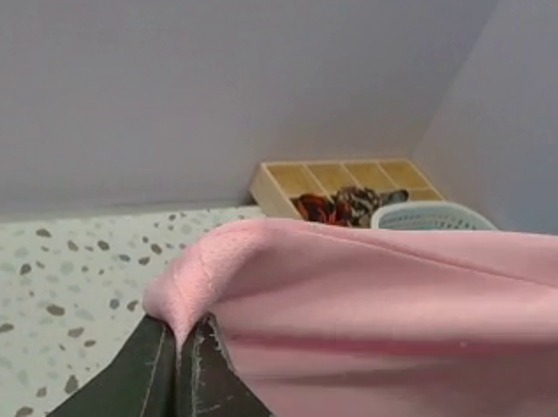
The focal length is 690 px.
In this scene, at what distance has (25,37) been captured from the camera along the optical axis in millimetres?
732

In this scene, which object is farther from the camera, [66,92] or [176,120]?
[176,120]

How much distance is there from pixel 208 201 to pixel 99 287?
0.278 meters

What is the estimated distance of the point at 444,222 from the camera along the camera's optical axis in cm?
109.0

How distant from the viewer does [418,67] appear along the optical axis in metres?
1.082

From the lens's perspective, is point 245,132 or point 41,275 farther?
point 245,132

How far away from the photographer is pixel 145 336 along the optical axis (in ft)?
0.388

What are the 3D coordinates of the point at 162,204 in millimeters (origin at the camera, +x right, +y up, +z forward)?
(-172, 5, 1005)

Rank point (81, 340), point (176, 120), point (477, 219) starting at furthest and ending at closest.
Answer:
1. point (477, 219)
2. point (176, 120)
3. point (81, 340)

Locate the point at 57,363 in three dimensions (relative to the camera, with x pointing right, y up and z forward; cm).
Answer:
(-23.8, -16.7, 72.0)

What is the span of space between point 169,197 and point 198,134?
0.114 metres

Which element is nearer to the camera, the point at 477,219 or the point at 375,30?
the point at 375,30

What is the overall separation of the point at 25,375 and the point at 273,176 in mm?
488

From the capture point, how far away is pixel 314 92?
3.308ft

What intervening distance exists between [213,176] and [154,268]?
201 mm

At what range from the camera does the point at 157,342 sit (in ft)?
0.376

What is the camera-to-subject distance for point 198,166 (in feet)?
3.265

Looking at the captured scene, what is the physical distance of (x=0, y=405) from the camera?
25.89 inches

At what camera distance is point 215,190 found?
1.049m

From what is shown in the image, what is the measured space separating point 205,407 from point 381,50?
0.974m

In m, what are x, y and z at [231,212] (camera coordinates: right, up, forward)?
(-0.073, -0.005, 1.031)

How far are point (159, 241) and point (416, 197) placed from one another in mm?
453

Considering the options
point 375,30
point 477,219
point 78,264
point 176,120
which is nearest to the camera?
point 78,264
